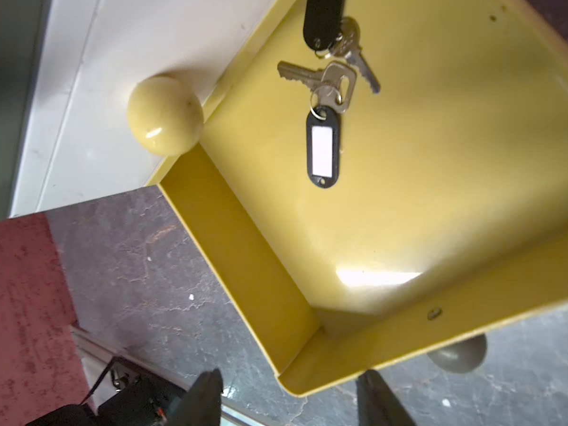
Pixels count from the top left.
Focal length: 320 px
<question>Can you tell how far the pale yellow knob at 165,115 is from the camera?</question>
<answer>Estimated at 11.7 cm.</answer>
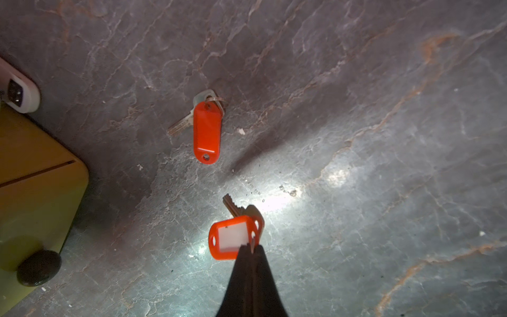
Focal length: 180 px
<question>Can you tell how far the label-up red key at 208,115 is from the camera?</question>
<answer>Estimated at 13.5 cm.</answer>
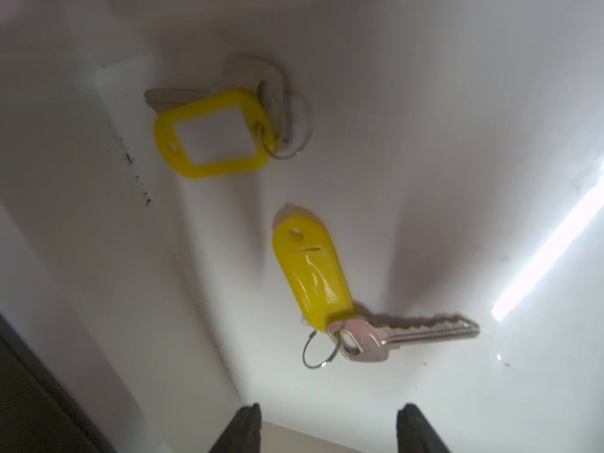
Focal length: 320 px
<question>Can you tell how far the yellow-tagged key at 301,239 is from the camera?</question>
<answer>Estimated at 10.8 cm.</answer>
